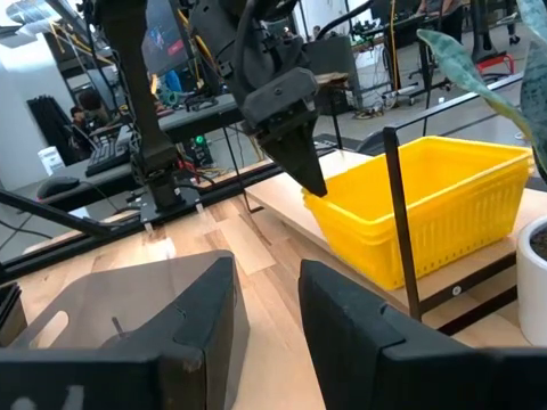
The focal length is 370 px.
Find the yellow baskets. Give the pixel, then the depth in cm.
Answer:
(429, 211), 27.6 cm

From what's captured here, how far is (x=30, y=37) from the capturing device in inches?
153.22

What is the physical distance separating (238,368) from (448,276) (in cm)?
19.1

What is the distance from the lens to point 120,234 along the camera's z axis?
69.4 cm

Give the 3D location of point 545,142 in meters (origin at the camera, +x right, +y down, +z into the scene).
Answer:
(0.162, -0.037, 0.238)

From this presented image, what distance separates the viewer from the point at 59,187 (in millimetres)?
960

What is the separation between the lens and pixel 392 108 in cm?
364.7

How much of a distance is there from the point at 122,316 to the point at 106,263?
0.19 meters

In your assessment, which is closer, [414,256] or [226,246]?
[414,256]

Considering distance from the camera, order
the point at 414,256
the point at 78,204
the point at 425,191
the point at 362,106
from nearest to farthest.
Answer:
the point at 414,256 → the point at 425,191 → the point at 78,204 → the point at 362,106

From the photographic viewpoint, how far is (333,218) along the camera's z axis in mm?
317

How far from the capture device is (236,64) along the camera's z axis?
12.44 inches

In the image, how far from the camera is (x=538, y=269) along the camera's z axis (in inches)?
9.62

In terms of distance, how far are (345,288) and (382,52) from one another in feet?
12.63

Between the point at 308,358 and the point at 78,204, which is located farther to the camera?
the point at 78,204

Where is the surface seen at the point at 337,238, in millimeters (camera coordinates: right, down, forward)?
(57, 31, 343)

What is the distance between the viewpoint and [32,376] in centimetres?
3.3

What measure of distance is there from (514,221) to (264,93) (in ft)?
0.76
